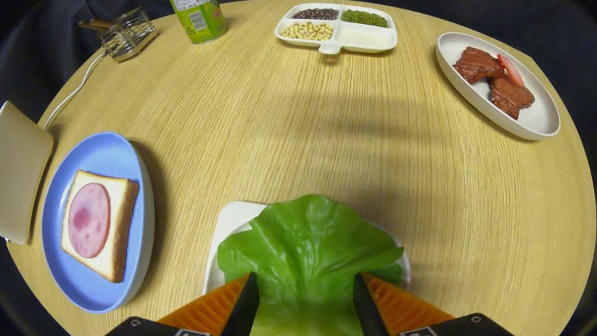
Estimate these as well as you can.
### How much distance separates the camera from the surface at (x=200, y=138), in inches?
8.6 in

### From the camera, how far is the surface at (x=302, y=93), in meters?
0.227 m

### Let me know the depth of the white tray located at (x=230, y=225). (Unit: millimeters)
169 mm

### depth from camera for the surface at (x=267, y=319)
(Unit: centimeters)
12.2 cm

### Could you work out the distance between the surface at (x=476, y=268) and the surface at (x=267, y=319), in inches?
6.5 in

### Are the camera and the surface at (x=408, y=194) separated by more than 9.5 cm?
yep

